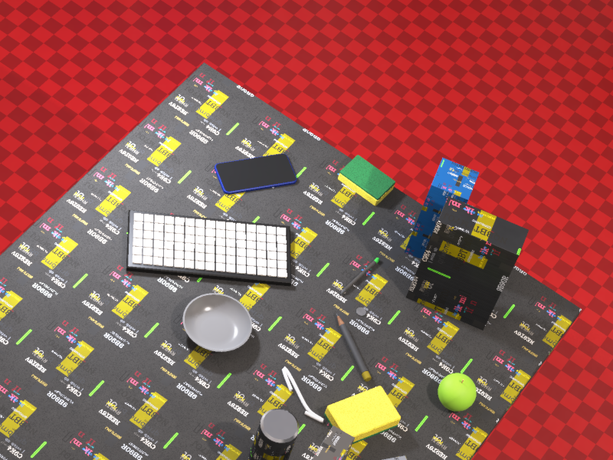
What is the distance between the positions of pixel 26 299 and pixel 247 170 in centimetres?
51.9

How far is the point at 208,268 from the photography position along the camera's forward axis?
3.550 meters

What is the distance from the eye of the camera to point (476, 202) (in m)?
4.840

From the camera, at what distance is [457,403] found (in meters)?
3.450

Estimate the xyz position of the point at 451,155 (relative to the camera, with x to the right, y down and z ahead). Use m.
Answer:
(0.364, -0.187, 4.917)

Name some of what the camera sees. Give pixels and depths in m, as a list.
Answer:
- keyboard [208, 248]: 3.577 m

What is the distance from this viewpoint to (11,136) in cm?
467.8

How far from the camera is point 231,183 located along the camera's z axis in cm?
369.0

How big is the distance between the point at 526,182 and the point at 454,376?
4.997 ft

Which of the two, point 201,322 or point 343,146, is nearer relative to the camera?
point 201,322

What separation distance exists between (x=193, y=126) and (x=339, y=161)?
28.8 centimetres

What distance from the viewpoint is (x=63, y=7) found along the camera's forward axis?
195.14 inches

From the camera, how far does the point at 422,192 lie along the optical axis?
15.829 feet

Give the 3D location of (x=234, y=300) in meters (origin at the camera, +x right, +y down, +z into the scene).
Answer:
(-0.128, 0.127, 3.508)

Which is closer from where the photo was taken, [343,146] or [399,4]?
[343,146]

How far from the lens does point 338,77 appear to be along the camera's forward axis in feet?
16.397

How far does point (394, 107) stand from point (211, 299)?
1579 millimetres

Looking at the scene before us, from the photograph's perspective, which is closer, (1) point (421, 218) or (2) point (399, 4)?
(1) point (421, 218)
